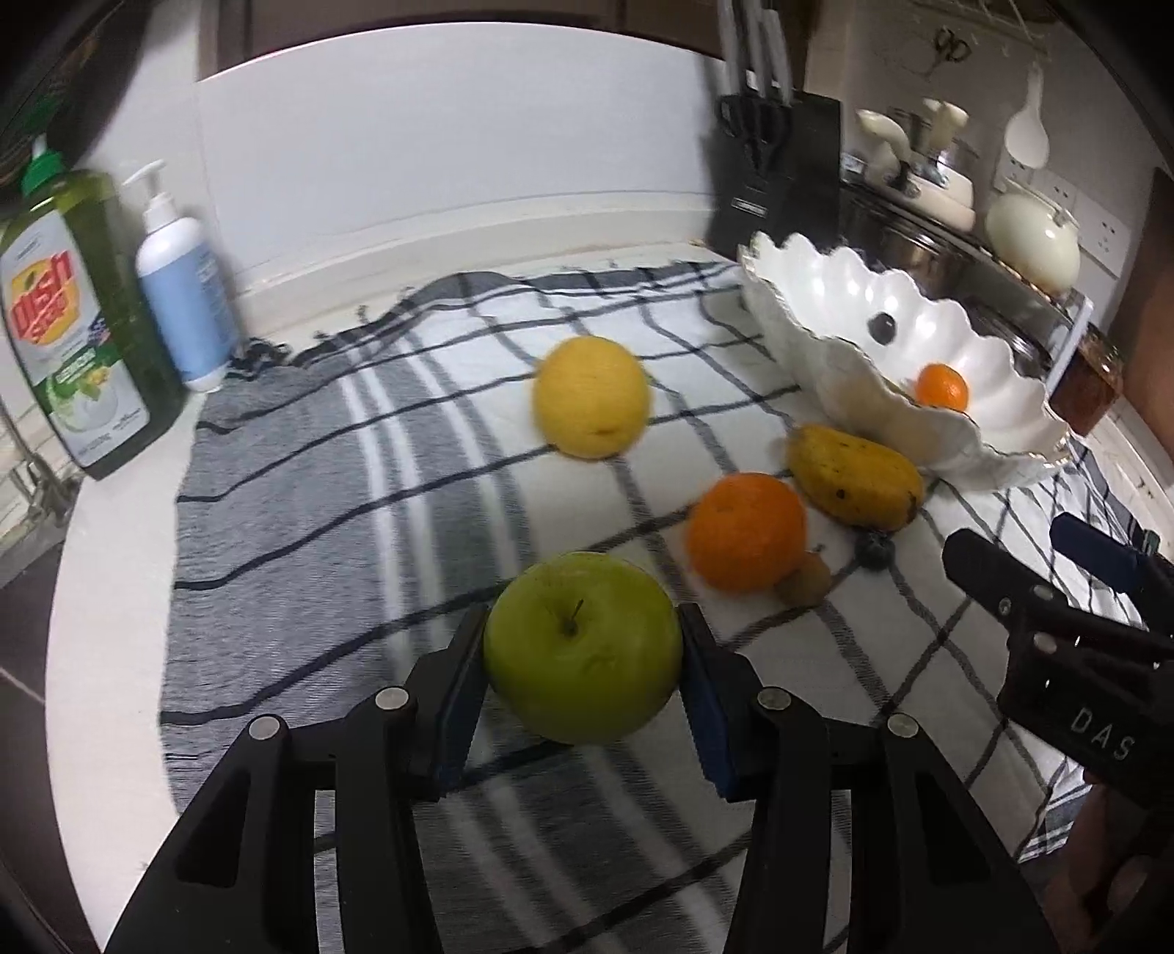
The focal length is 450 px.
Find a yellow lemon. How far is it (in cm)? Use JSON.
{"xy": [591, 397], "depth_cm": 18.3}
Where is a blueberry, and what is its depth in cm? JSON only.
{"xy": [875, 549], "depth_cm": 17.4}
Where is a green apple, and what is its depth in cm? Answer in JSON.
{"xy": [580, 646], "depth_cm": 8.9}
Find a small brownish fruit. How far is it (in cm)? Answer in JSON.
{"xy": [806, 578], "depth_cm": 15.8}
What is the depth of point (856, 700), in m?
0.14
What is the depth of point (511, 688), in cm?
9.1
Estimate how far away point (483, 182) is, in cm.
33.0
